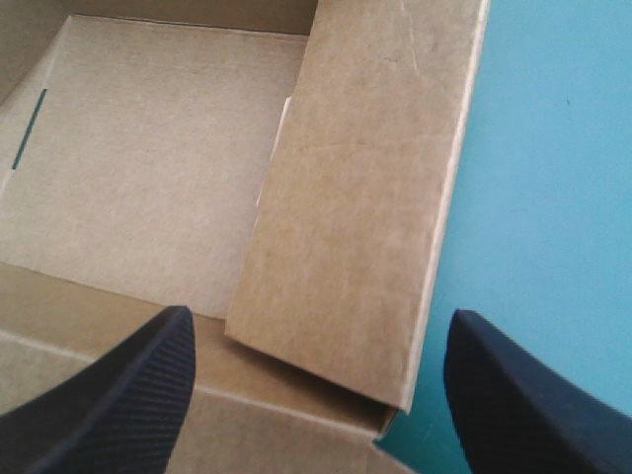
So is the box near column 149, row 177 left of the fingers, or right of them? The box near column 149, row 177? left.
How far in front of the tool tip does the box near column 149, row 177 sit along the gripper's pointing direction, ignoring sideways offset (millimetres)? Roughly 195 millimetres ahead of the tips.
